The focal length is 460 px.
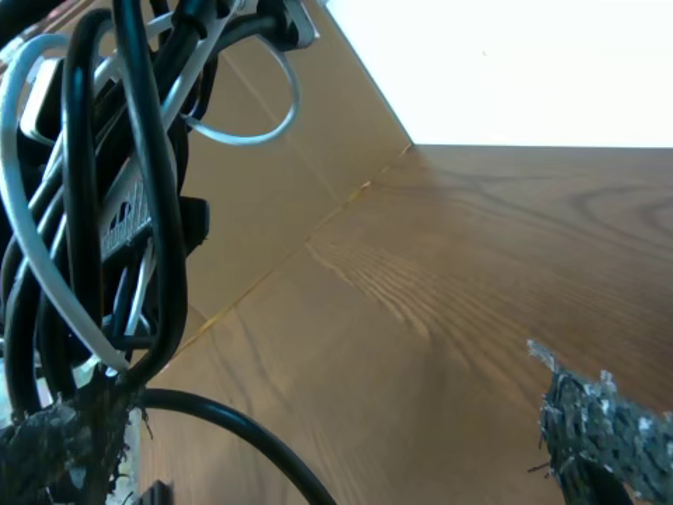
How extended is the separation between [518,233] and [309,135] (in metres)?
0.519

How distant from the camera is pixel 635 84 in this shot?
19.98 inches

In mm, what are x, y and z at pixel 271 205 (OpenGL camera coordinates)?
(-138, 99, -959)

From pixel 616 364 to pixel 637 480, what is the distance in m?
0.374

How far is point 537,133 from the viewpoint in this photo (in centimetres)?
69.3

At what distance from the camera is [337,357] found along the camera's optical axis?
61.6 cm

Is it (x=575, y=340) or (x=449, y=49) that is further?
(x=449, y=49)

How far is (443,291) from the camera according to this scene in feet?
1.919

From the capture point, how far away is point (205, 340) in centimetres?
92.6

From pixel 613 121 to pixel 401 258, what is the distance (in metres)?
0.327

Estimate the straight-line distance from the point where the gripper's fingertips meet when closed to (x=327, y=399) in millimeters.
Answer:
491

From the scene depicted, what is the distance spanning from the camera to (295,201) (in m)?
0.976

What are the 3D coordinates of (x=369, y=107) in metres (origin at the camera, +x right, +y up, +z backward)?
(0.071, 0.314, -0.983)

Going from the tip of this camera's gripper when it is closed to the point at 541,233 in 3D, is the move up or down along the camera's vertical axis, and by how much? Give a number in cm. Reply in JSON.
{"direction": "up", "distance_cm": 5.7}

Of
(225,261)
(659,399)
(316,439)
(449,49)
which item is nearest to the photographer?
(659,399)

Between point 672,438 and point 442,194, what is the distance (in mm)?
742

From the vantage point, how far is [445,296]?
0.576 meters

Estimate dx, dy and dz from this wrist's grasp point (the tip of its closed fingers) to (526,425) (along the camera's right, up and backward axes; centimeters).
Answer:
(16.2, -11.1, -29.1)

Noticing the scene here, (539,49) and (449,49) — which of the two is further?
(449,49)

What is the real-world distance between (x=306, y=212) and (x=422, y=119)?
310 millimetres

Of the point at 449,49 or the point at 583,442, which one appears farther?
the point at 449,49

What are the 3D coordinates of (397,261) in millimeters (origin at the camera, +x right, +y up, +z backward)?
(93, -14, -704)

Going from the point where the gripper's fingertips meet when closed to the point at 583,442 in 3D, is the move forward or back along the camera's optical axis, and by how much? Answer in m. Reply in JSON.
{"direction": "back", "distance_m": 0.020}

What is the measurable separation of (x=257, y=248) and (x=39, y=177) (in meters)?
0.786

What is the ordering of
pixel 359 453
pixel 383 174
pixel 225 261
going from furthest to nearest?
pixel 383 174, pixel 225 261, pixel 359 453

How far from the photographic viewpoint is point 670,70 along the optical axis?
46.6 centimetres

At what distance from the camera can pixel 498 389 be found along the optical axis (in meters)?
0.428
